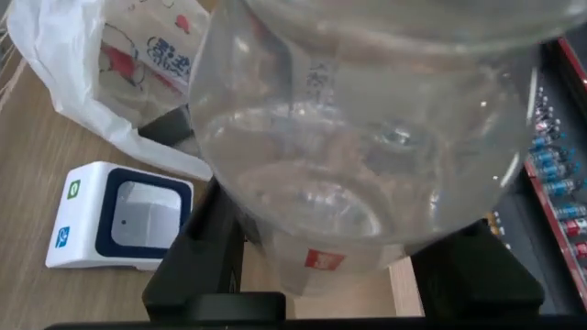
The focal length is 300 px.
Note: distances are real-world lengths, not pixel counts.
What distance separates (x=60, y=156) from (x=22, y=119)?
46mm

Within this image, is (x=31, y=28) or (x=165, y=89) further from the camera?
(x=165, y=89)

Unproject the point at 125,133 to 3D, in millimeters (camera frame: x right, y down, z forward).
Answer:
(-166, -30, 295)

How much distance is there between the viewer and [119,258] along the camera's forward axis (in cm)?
27.2

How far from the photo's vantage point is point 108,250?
267 mm

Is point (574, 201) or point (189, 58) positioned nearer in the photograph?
point (189, 58)

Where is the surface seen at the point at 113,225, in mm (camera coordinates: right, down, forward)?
(-167, 58, 276)

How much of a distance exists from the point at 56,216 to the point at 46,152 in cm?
6.6

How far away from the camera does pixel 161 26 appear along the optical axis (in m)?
0.426

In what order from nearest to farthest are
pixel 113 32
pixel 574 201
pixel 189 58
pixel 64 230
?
pixel 64 230
pixel 113 32
pixel 189 58
pixel 574 201

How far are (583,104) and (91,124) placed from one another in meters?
1.662

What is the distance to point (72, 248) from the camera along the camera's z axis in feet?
0.845

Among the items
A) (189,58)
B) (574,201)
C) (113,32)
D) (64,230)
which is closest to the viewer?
(64,230)

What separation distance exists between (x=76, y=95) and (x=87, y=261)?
15.5cm

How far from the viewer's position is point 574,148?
1.187 meters

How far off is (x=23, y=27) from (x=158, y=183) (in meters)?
0.197

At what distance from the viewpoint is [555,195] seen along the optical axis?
1.172 metres

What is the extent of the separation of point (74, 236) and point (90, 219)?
0.019 metres

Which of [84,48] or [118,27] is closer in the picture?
[84,48]

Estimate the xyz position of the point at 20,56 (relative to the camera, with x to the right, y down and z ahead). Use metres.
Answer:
(-0.278, -0.110, 0.303)

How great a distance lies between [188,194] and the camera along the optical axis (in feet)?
1.131

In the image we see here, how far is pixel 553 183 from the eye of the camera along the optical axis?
1.187m

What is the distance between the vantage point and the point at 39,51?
0.284m
